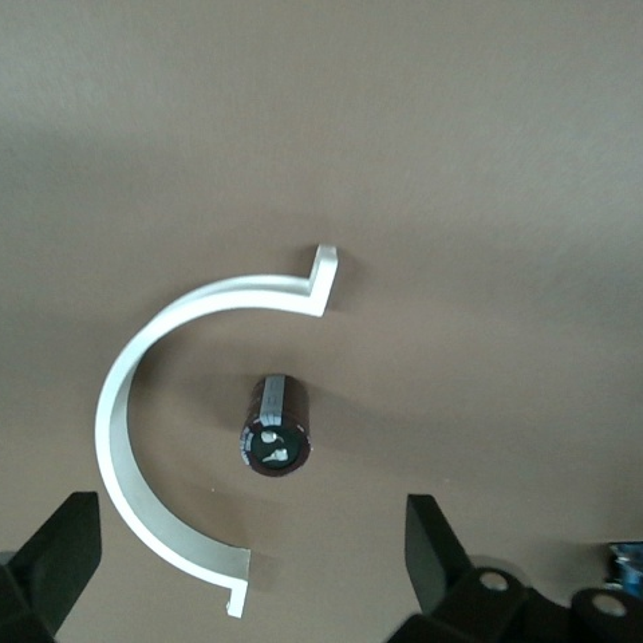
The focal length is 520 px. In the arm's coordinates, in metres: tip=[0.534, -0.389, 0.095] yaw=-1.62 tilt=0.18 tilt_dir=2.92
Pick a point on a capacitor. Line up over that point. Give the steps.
Capacitor: pixel (273, 441)
Going straight down, the gripper lands at: (264, 444)
Error right in the picture ≈ 0.004 m
Error up in the picture ≈ 0.001 m
Picture right, in the arm's axes = (cos(yaw), sin(yaw)) = (cos(-1.62), sin(-1.62)) = (-0.049, -0.999)
Picture up, in the arm's axes = (-sin(yaw), cos(yaw)) = (0.999, -0.049)
Move = error right × picture right + error up × picture up = 0.004 × (-0.049, -0.999) + 0.001 × (0.999, -0.049) = (0.001, -0.004) m
New position = tip + move = (0.534, -0.389) + (0.001, -0.004) = (0.535, -0.393) m
Length of the move = √(0.001² + (-0.004)²) = 0.004 m
Lined up before moving (within 0.02 m)? 0.004 < 0.02, so yes
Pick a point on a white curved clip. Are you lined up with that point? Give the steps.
White curved clip: pixel (220, 563)
Going straight down, the gripper lands at: (264, 444)
Error right in the picture ≈ -0.028 m
Error up in the picture ≈ -0.086 m
Picture right, in the arm's axes = (cos(yaw), sin(yaw)) = (cos(-1.62), sin(-1.62)) = (-0.049, -0.999)
Picture up, in the arm's axes = (-sin(yaw), cos(yaw)) = (0.999, -0.049)
Move = error right × picture right + error up × picture up = -0.028 × (-0.049, -0.999) + (-0.086) × (0.999, -0.049) = (-0.085, 0.032) m
New position = tip + move = (0.534, -0.389) + (-0.085, 0.032) = (0.449, -0.357) m
Length of the move = √((-0.085)² + 0.032²) = 0.091 m
Lined up (within 0.02 m)? 0.091 ≥ 0.02, so no
